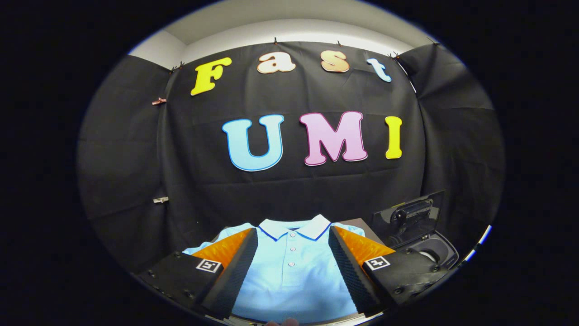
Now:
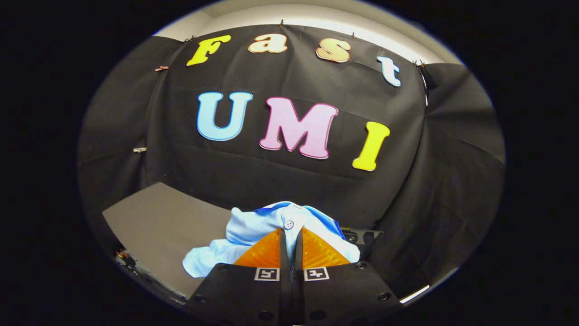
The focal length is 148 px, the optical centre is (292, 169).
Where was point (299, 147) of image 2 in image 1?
[342, 155]
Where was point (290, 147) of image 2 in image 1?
[334, 157]
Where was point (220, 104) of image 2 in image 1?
[251, 131]
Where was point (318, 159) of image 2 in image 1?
[360, 160]
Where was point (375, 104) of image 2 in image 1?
[383, 101]
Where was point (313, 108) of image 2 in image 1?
[343, 117]
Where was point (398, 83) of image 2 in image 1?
[389, 79]
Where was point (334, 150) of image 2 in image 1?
[370, 149]
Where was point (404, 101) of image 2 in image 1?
[399, 92]
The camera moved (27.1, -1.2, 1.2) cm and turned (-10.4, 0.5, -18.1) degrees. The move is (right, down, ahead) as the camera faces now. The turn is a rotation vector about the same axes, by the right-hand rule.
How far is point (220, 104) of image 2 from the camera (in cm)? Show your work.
Match in image 1: (251, 131)
Lens distortion: too large to triangulate
Depth by eye ≈ 66.0 cm
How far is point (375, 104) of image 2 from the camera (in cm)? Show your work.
Match in image 1: (383, 101)
Lens distortion: too large to triangulate
Depth by eye ≈ 64.6 cm
